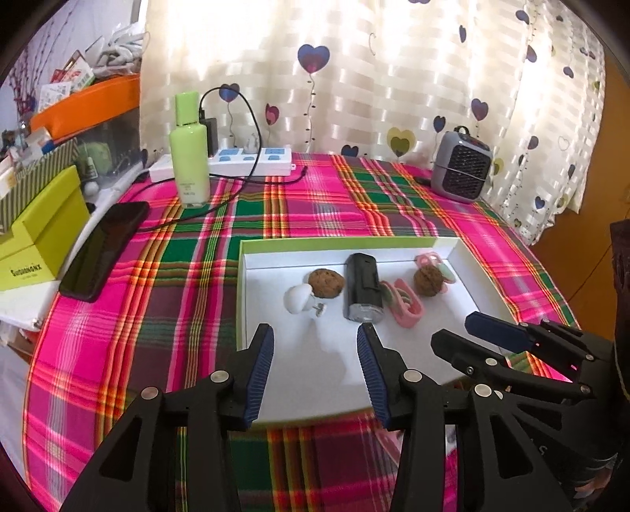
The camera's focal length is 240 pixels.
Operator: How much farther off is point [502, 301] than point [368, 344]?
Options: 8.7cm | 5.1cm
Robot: 8.7cm
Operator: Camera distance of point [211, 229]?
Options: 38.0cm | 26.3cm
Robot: 26.3cm
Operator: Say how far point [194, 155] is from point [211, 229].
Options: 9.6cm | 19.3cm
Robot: 9.6cm
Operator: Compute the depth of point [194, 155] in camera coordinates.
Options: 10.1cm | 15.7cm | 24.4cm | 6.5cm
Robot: 24.4cm
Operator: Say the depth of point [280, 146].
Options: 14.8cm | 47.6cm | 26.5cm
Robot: 47.6cm
